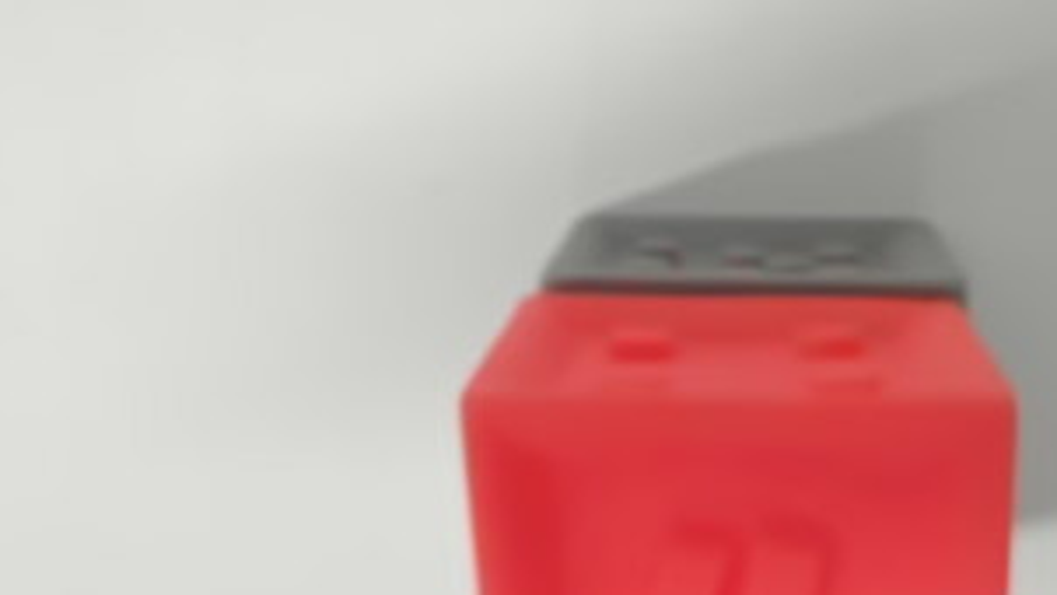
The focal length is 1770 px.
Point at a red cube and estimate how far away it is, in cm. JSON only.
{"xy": [740, 498], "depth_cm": 17.4}
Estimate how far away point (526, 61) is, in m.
0.266
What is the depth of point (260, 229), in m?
0.273
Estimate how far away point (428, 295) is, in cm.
27.6
